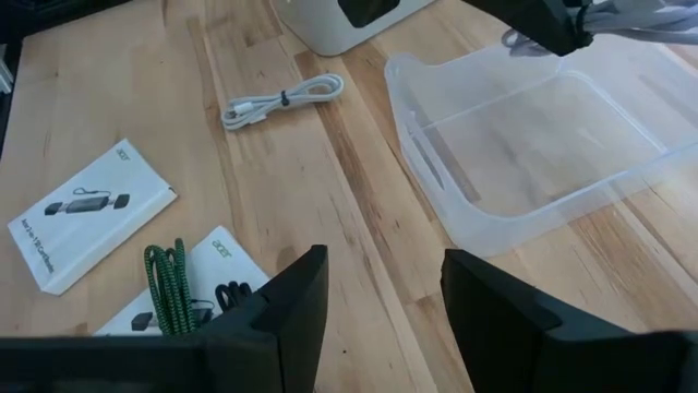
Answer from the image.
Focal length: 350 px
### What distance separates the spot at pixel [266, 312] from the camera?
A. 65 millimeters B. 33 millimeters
A.

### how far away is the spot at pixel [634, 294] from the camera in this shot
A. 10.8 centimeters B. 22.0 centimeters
B.

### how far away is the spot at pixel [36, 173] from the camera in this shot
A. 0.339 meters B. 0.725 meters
A.

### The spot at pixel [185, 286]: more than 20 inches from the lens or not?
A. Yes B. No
B.

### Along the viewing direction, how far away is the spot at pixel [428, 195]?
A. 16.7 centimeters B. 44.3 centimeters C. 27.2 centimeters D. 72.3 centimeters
C.

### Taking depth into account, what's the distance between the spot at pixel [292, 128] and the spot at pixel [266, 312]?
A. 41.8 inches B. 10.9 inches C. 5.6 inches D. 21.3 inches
B.

